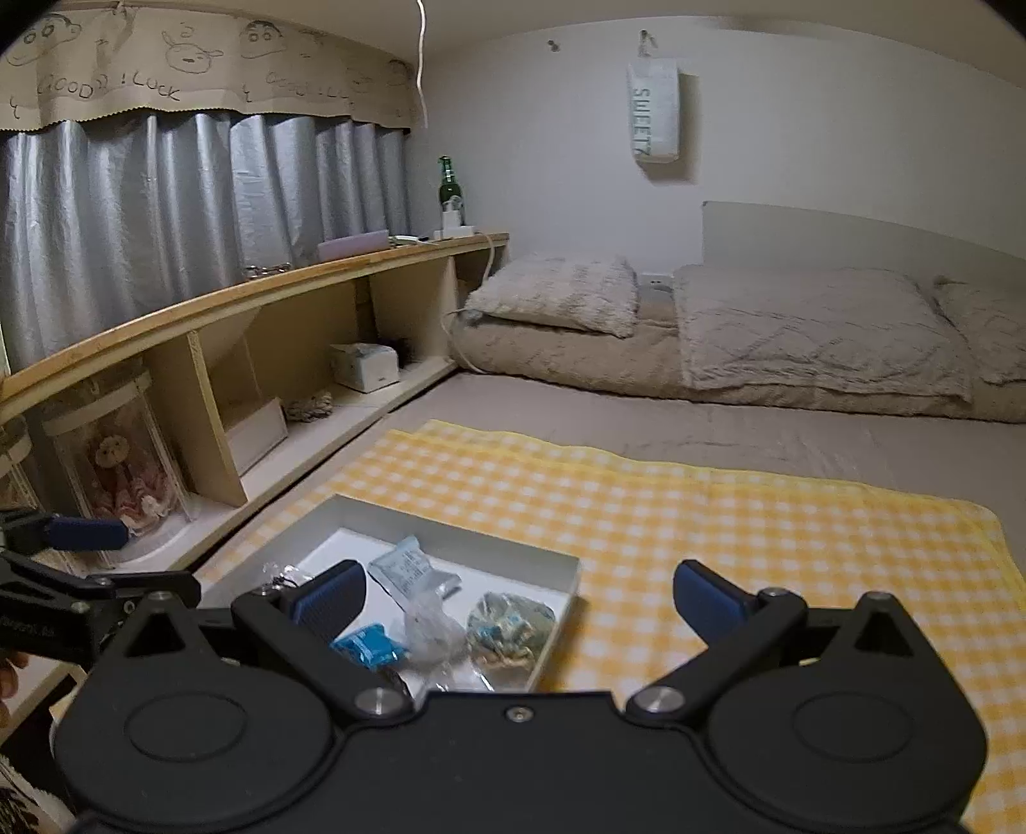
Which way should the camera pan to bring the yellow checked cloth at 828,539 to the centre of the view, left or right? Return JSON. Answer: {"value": "right"}
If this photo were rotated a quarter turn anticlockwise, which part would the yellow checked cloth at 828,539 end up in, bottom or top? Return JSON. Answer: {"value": "top"}
